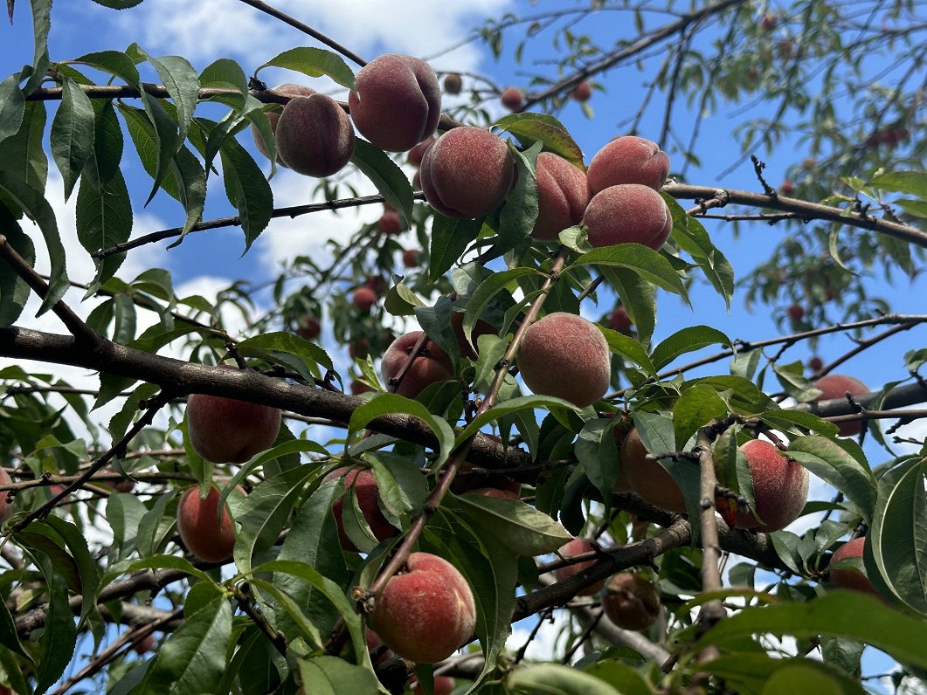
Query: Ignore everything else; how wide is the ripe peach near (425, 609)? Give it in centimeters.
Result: 6.0 cm.
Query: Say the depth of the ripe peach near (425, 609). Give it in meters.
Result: 0.722 m.
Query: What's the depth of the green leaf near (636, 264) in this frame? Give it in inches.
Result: 35.8 in.
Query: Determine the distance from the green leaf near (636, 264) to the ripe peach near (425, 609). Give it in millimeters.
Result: 316 mm.
